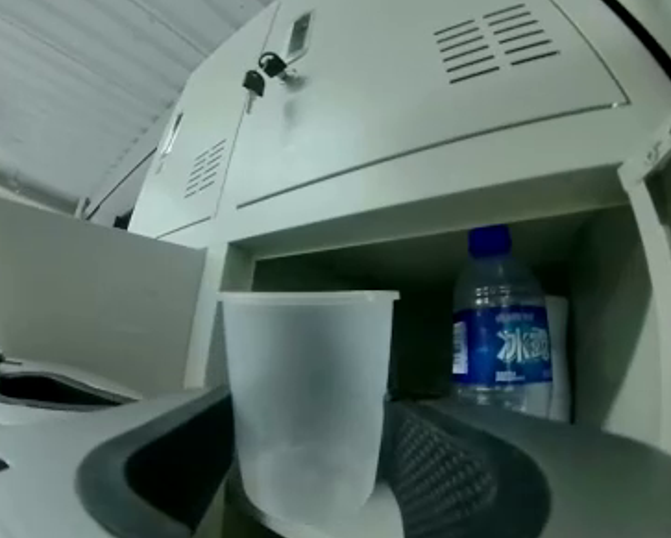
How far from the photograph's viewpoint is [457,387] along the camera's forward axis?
175 millimetres

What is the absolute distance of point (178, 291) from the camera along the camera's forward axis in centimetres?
20.7

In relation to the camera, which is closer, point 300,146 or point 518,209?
point 518,209

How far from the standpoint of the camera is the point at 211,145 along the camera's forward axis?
28.8 centimetres

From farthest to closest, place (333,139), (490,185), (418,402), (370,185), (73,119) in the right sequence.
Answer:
(73,119) → (333,139) → (370,185) → (490,185) → (418,402)

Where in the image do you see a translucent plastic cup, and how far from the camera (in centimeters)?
(309, 385), 7.5 centimeters

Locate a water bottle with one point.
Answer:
[505, 330]

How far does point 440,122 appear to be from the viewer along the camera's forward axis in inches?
5.37

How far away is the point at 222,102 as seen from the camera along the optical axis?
317 millimetres

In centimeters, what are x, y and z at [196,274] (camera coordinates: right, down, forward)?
(-11.7, 0.6, 21.9)

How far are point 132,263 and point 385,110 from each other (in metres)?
0.218

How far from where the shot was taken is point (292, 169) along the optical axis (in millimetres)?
191

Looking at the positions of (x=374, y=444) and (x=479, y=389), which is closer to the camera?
(x=374, y=444)

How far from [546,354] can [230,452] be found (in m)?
0.181

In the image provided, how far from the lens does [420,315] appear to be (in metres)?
0.419

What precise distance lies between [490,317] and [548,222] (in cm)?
10.1

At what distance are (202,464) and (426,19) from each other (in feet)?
0.922

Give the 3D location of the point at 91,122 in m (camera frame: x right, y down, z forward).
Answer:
(-2.098, -1.261, 1.706)

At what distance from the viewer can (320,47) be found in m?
0.223
